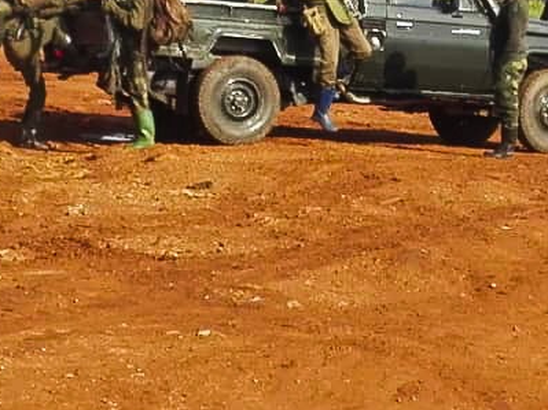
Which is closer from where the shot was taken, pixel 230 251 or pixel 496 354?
pixel 496 354

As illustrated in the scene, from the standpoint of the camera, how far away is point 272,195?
1366cm

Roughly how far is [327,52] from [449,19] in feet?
4.28

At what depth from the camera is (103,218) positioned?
41.8 ft

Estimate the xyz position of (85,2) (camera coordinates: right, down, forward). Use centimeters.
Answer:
(-149, -162, 1502)

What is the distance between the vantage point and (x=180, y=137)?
16.1 metres

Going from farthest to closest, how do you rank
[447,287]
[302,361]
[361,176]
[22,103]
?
[22,103], [361,176], [447,287], [302,361]

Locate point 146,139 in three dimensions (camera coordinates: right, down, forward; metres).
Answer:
(-1.03, -0.54, 15.34)

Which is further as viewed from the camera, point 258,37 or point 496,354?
point 258,37

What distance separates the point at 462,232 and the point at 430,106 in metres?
4.10

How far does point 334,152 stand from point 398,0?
1458mm

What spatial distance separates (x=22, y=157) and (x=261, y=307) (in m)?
5.15

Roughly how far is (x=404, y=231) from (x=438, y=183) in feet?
5.14

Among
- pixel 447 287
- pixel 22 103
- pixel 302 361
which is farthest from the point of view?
pixel 22 103

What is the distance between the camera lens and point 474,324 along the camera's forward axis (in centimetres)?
1020

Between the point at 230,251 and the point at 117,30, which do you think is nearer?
the point at 230,251

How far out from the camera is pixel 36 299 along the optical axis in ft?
34.1

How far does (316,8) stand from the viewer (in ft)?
49.9

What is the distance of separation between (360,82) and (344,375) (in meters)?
7.21

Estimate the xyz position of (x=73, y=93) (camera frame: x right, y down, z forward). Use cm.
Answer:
(-218, -122, 2064)

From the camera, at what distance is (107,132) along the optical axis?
1692 centimetres

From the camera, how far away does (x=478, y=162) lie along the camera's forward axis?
610 inches

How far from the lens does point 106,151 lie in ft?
50.3
